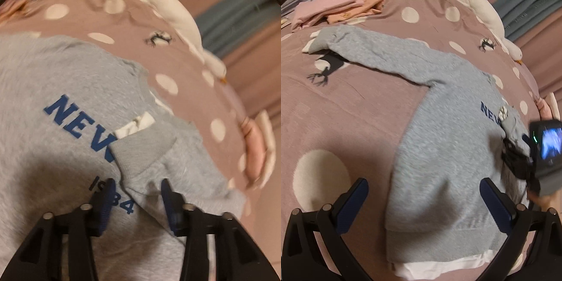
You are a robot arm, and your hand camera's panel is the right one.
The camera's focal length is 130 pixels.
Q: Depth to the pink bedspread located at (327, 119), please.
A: 12.1 centimetres.
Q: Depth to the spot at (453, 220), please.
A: 13.8 centimetres.
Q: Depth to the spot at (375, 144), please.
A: 14.1 centimetres.
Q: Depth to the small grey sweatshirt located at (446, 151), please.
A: 18.0 centimetres.
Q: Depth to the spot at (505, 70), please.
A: 42.4 centimetres.
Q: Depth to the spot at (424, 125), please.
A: 17.9 centimetres.
